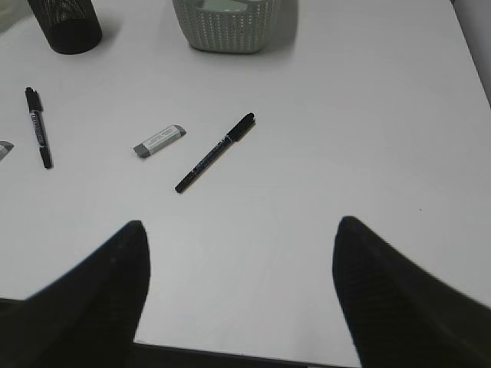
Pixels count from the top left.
Project the fingertip-to-black pen near (242, 126) vector onto the approach axis: how long is it, in inches? Roughly is fine. Answer: 13 in.
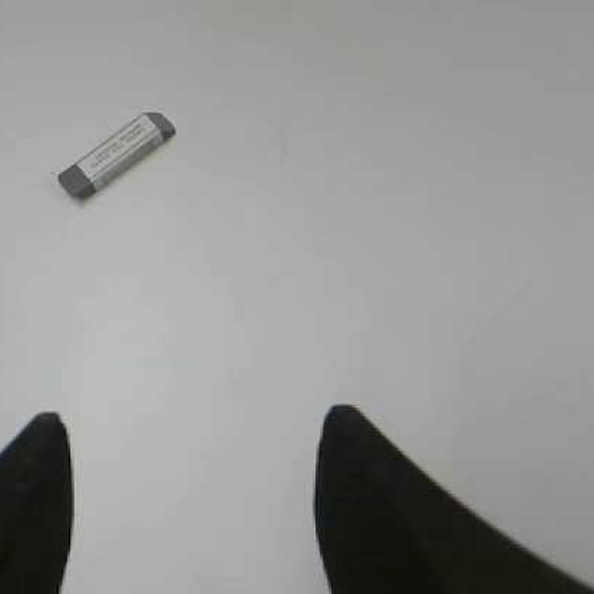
Project the fingertip-to-eraser near (149, 129) vector onto the approach axis: how long is it, in inches? Roughly is fine. Answer: 10 in.
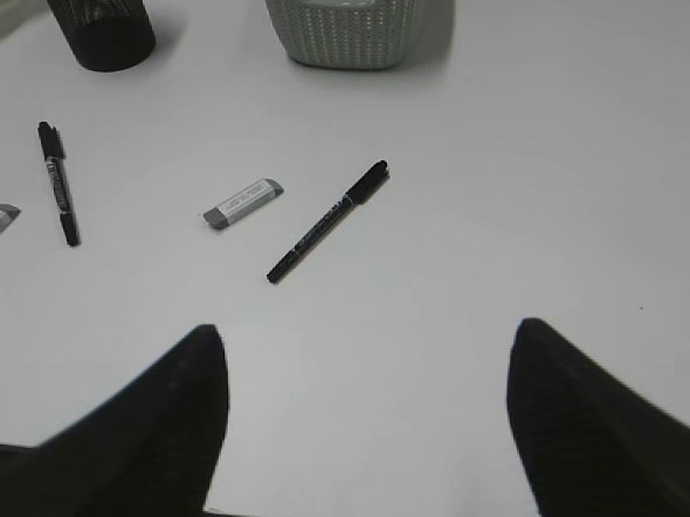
Project the fingertip-to-small white-grey waste paper near (263, 190) vector onto the approach axis: how long is it, in inches? Roughly is fine. Answer: 13 in.
